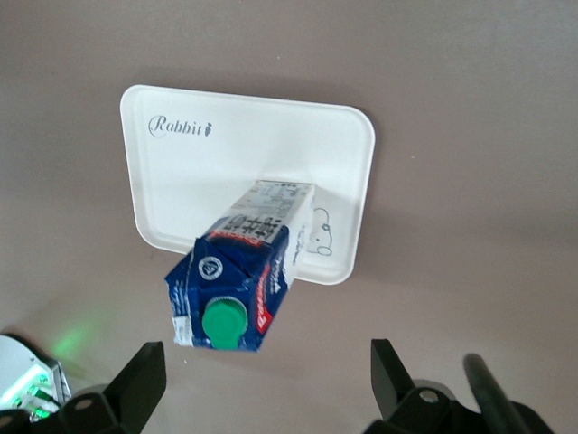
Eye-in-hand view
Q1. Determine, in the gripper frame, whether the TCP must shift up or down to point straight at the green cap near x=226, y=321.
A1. Down.

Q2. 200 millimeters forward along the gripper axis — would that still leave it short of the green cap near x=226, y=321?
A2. Nope.

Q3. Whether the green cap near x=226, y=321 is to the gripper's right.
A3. Nope.

